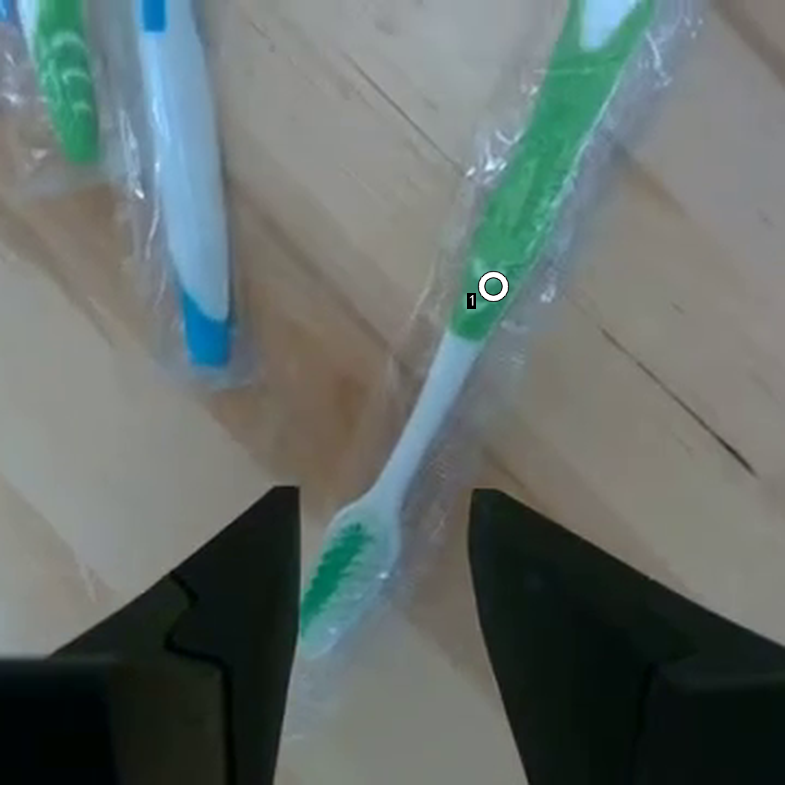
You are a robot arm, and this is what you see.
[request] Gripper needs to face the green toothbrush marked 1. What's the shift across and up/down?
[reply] 19 mm to the right and 30 mm up, then it's aligned.
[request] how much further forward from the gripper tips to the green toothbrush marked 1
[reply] Estimated 24 mm.
